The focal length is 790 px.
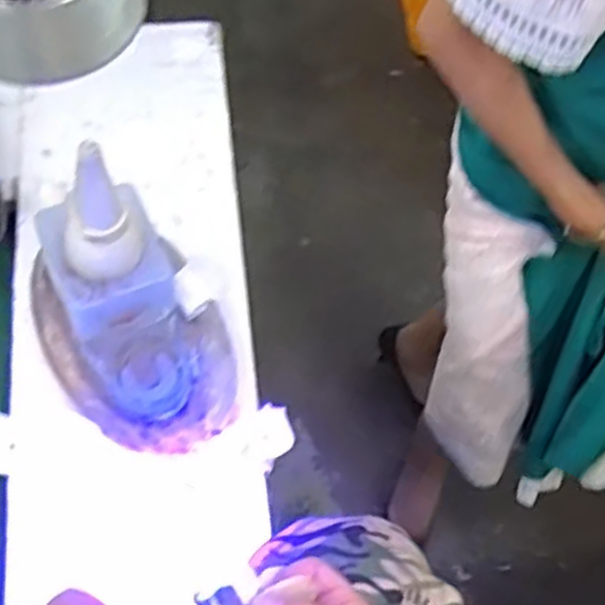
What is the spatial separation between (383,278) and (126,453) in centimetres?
104.5

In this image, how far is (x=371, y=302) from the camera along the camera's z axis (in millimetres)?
1691

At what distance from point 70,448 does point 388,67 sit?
5.268ft

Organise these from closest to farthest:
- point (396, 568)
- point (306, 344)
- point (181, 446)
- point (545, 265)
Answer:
point (396, 568), point (181, 446), point (545, 265), point (306, 344)

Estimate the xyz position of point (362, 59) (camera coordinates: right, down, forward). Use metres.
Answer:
(0.145, -0.620, 2.120)

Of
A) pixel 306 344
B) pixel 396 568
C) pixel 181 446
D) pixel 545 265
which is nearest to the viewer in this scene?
pixel 396 568

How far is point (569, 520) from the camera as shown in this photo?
1.489 meters

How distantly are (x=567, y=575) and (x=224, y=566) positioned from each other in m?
0.993

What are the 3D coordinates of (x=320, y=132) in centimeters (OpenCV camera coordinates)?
(3.7, -42.3, 205.1)

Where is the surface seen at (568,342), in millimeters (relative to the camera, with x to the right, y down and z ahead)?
(303, 50, 961)

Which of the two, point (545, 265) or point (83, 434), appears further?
point (545, 265)

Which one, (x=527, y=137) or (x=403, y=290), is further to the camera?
(x=403, y=290)

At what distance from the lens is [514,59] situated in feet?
2.154

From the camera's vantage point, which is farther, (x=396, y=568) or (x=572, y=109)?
(x=572, y=109)

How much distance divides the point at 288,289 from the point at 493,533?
25.37 inches

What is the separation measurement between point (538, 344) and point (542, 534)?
0.670m

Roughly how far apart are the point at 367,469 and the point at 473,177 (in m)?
0.845

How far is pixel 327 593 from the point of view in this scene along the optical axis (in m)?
0.525

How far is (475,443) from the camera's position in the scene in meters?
1.060

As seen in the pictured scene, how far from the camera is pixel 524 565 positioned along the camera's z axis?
4.920 feet

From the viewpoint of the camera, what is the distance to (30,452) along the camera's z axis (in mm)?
732

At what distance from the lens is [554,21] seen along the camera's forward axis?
62.6cm

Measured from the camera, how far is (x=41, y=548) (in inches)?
27.17
